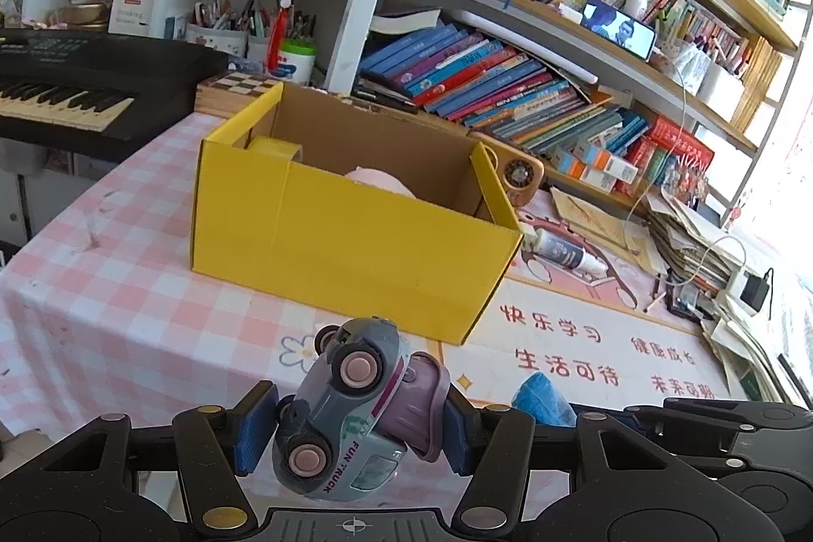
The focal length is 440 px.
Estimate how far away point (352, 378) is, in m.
0.117
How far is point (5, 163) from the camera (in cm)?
86.7
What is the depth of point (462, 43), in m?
0.739
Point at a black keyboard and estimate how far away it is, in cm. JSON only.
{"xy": [18, 81], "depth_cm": 53.7}
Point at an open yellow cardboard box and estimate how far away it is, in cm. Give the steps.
Position in the image: (343, 241)
Edges: (197, 165), (514, 255)
Size in pixels = √((514 − 197)² + (255 − 165)²) = 330 px
Real size ≈ 23.9 cm
Distance = focal length × real size / size in pixels = 440 × 23.9 / 330 = 31.9 cm
